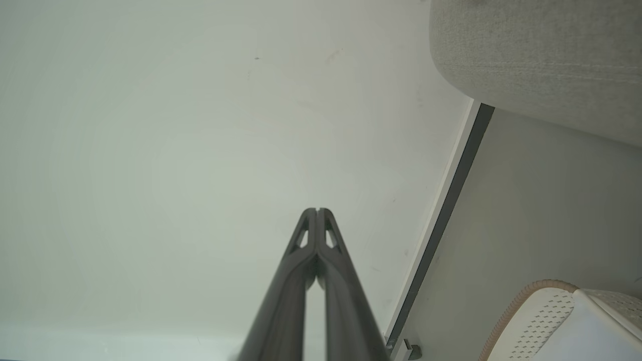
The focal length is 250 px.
What's the distance between the surface at (x=459, y=250) and the surface at (x=327, y=167)? In cm, please. Leave out the unit.
47.1

Is the surface at (x=327, y=167) nearer the camera than the surface at (x=356, y=80), or is it the reverse?
surface at (x=356, y=80)

Compute the depth of the surface at (x=482, y=58) in camera coordinates. In cm, please. Leave out the unit.
23.4

